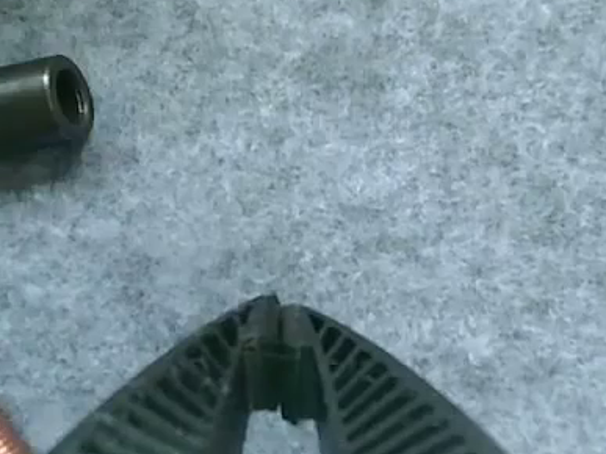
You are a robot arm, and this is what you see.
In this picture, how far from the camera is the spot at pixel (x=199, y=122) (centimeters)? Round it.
The spot at pixel (x=199, y=122) lies at roughly 15 cm from the camera.

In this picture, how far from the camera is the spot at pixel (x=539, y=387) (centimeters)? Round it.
The spot at pixel (x=539, y=387) lies at roughly 13 cm from the camera.

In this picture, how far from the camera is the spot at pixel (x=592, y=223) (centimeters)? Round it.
The spot at pixel (x=592, y=223) lies at roughly 13 cm from the camera.

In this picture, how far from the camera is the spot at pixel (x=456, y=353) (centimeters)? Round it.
The spot at pixel (x=456, y=353) lies at roughly 14 cm from the camera.

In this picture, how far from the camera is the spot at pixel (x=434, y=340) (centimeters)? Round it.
The spot at pixel (x=434, y=340) lies at roughly 14 cm from the camera.

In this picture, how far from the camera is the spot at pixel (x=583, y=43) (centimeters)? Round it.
The spot at pixel (x=583, y=43) lies at roughly 13 cm from the camera.

